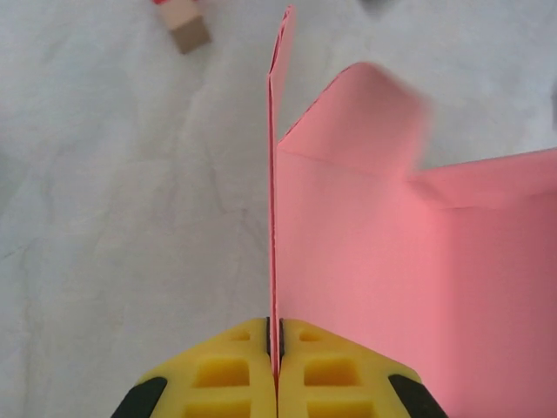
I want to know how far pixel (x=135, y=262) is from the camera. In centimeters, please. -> 26.7cm
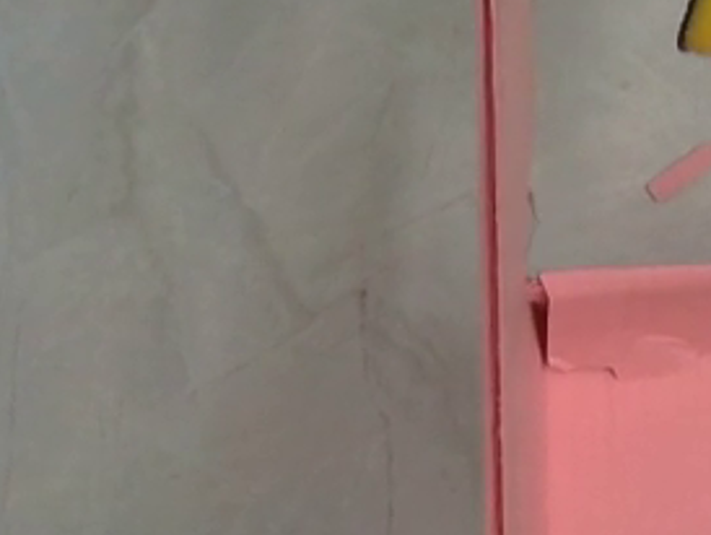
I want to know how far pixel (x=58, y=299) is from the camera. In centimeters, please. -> 32.4cm
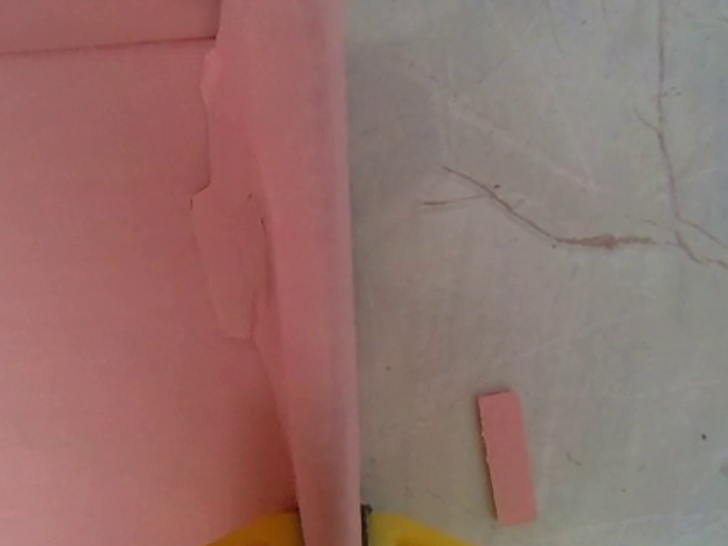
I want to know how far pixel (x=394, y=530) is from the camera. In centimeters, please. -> 8.1cm
